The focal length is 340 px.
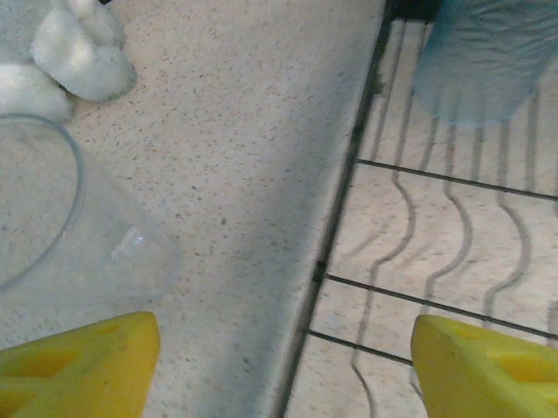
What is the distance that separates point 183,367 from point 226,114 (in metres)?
0.211

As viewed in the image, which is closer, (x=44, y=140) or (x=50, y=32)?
(x=44, y=140)

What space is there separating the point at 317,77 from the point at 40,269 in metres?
0.268

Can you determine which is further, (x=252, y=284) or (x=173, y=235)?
(x=173, y=235)

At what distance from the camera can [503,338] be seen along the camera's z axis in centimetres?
7.5

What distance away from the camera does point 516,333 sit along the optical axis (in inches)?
8.74

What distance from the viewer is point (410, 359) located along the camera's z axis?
0.223 m

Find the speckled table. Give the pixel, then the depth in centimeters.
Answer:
[244,131], 30.1 centimeters

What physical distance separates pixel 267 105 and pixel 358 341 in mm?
211

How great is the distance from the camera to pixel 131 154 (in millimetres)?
305

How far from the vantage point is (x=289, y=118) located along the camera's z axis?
0.301 metres

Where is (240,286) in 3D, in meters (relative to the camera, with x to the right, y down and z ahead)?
(-0.029, 0.058, 0.252)

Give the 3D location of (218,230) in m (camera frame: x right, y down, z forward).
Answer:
(-0.048, 0.017, 0.270)

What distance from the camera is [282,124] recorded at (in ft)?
0.981

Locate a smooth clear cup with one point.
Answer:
[78,252]

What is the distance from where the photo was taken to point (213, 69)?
331 millimetres

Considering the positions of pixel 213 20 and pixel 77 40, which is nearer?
pixel 77 40

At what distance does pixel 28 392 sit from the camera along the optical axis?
0.057 m

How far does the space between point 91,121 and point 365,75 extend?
26.3 cm
